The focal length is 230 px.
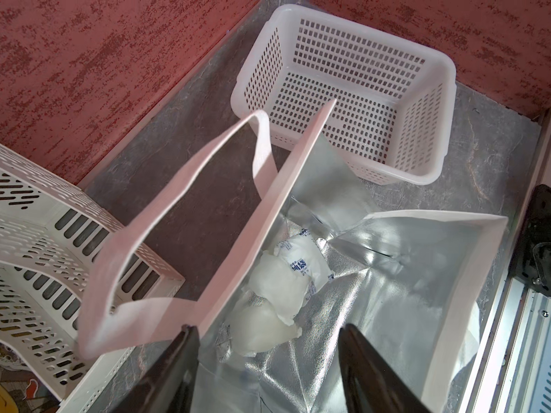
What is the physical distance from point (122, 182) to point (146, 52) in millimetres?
233

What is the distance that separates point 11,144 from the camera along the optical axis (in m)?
0.321

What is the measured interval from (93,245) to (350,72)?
1.929 feet

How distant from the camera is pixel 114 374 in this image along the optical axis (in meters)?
0.338

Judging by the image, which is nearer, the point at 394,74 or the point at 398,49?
the point at 398,49

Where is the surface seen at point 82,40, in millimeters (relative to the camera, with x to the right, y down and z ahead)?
(-284, -228, 329)

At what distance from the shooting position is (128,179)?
1.413 feet

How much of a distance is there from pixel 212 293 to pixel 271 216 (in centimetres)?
5.0

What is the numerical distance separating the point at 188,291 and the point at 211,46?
0.528 m

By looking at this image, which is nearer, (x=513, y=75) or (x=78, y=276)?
(x=78, y=276)

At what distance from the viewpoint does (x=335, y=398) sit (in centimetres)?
34.6

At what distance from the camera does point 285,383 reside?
34.8 centimetres

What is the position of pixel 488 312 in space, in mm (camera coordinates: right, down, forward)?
(363, 169, 407)

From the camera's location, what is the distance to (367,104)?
510mm

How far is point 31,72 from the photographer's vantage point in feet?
0.980

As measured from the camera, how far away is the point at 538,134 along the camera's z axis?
525mm

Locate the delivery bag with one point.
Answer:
[405, 297]

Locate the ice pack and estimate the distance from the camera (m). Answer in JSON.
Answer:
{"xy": [284, 279], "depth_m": 0.352}

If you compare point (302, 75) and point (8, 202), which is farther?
point (302, 75)
